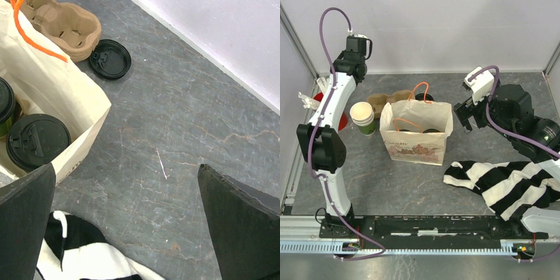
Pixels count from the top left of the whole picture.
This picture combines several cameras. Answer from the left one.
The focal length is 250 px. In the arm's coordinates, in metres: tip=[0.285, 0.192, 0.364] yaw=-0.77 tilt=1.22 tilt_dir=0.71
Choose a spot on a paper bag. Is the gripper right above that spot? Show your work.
Paper bag: pixel (76, 87)
Where the gripper would land: (82, 208)
Gap right in the picture ≈ -0.031 m
Gap up in the picture ≈ 0.124 m
Picture right, in the arm's axes = (cos(yaw), sin(yaw)) = (cos(-0.77), sin(-0.77)) = (0.718, -0.696)
Picture up, in the arm's axes = (-sin(yaw), cos(yaw)) = (0.696, 0.718)
Move = gap right · picture right + gap up · picture up = -0.031 · (0.718, -0.696) + 0.124 · (0.696, 0.718) = (0.064, 0.111) m
New position = tip + move = (0.285, 0.192) + (0.064, 0.111) = (0.349, 0.303) m
Length of the move = √(0.064² + 0.111²) = 0.128 m
Lined up (within 0.02 m)? 0.128 ≥ 0.02, so no
